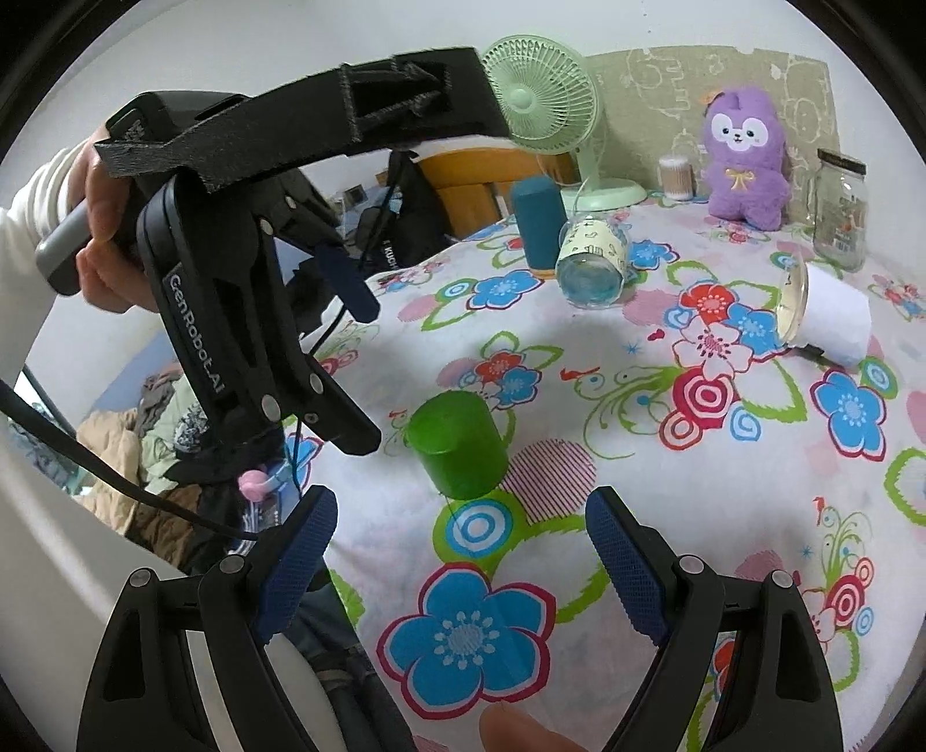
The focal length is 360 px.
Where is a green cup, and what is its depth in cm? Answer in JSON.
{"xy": [455, 437], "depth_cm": 19.0}
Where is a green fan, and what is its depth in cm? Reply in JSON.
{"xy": [554, 108], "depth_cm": 37.8}
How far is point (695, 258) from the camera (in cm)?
31.5
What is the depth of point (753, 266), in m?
0.272
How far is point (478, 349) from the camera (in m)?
0.322
